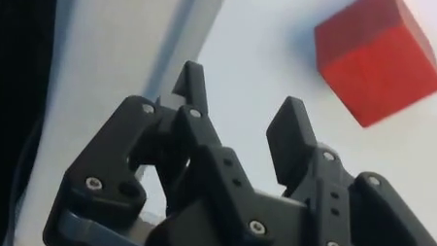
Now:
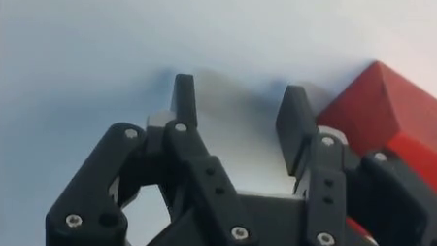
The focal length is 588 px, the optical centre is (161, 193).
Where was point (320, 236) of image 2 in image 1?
moved
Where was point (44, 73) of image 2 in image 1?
[249, 30]
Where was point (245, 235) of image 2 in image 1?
moved
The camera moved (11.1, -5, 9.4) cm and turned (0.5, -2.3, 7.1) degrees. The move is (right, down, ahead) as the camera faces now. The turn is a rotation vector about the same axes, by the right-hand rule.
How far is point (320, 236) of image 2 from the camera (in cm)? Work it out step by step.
Same point in image 1: it moved, so can't triangulate
Depth ~ 14.3 cm
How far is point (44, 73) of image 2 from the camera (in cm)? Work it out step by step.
Same point in image 1: (249, 30)
Lens distortion: small
Without the rotation = (249, 30) rotated by (-0.5, 2.3, -7.1) degrees = (252, 23)
Shift in x = 252 - 44 = 208 px
Pixels from centre = 252 - 161 = 91 px
Depth = (focal length * move right - pixels from centre * move ahead) / shift = (588 * 11.1 - 91 * 9.4) / 208 = (6526.8 - 855.4) / 208 = 5671.4 / 208 = 27.3 cm
